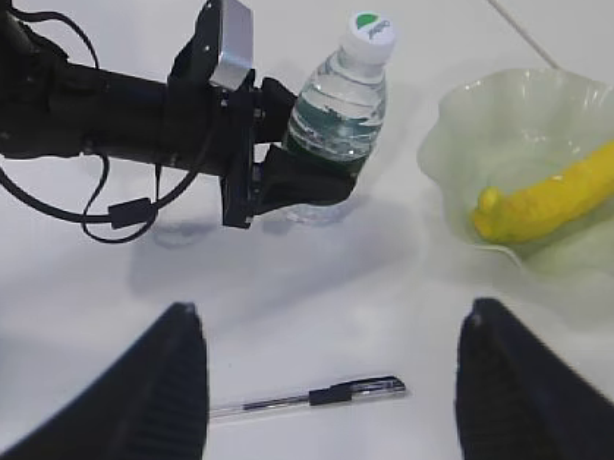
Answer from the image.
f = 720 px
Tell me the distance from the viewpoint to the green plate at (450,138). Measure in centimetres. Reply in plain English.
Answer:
The green plate at (450,138) is at a depth of 61.3 cm.
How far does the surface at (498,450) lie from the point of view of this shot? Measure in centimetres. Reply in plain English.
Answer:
In camera coordinates, the surface at (498,450) has a depth of 9.9 cm.
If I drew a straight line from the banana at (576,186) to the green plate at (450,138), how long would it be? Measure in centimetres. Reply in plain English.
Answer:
Going straight from the banana at (576,186) to the green plate at (450,138) covers 11.1 cm.
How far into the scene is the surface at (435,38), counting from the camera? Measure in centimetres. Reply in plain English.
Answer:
The surface at (435,38) lies at roughly 74.0 cm from the camera.
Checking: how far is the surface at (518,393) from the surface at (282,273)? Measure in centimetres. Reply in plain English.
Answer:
Measured in 3D, the distance from the surface at (518,393) to the surface at (282,273) is 49.7 cm.
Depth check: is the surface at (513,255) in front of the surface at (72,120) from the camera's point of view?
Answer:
Nope
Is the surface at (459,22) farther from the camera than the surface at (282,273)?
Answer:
Yep
